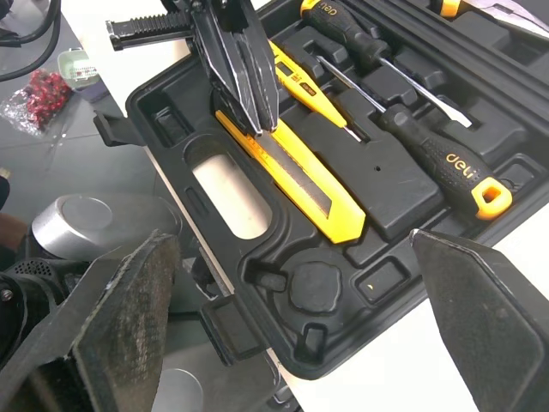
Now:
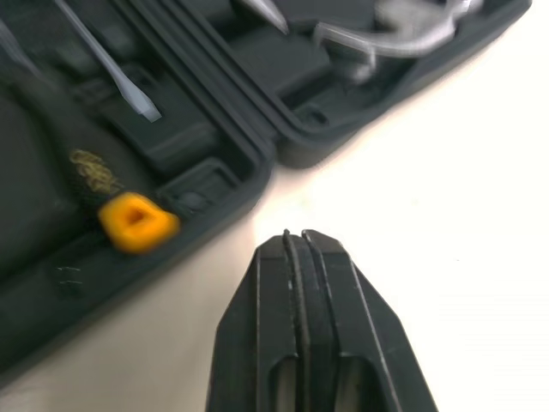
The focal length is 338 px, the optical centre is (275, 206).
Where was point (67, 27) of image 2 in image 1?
[397, 77]
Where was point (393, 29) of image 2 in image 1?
out of view
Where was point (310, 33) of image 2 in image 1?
out of view
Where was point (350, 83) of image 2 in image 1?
out of view
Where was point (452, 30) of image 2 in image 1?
out of view
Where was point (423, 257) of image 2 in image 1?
out of view
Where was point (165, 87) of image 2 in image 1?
[478, 107]
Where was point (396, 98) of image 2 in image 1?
out of view
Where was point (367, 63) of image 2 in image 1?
out of view
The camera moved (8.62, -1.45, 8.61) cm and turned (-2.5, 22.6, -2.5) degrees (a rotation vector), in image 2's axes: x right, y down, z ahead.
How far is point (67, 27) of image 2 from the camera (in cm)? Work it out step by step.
Match in image 1: (397, 77)
Lens distortion: small
With the camera's turn undone = (397, 77) rotated by (2.5, -22.6, 2.5) degrees = (265, 71)
Disparity in x = 265 − 67 = 198 px
Pixels from centre = 265 − 275 = -10 px
Depth = (focal length × move right − pixels from centre × move ahead) / disparity = (338 × 8.62 − (-10) × 8.61) / 198 = (2913.56 − (-86.1)) / 198 = 2999.66 / 198 = 15.1 cm
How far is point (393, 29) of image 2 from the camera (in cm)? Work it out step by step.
Match in image 1: out of view, so can't triangulate
Depth ≈ 17.0 cm
